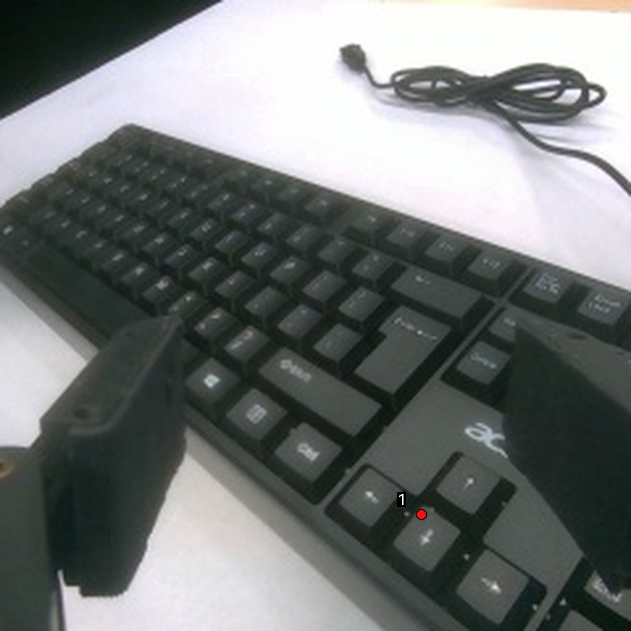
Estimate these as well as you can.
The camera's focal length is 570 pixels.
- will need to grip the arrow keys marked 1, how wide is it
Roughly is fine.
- 1 cm or so.
